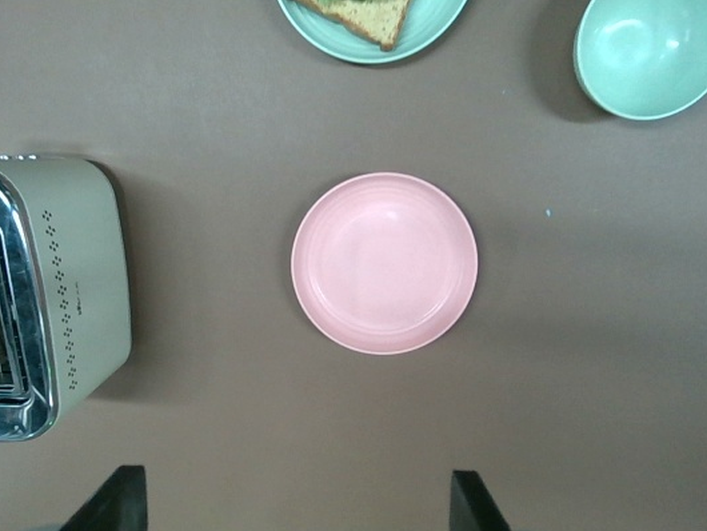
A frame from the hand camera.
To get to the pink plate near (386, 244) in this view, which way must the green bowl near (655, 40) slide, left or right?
left
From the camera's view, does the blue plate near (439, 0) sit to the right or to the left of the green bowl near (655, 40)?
left
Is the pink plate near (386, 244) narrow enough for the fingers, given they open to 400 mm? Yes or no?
yes
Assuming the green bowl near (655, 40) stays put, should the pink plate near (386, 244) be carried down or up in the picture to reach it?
up
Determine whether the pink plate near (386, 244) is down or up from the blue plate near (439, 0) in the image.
down
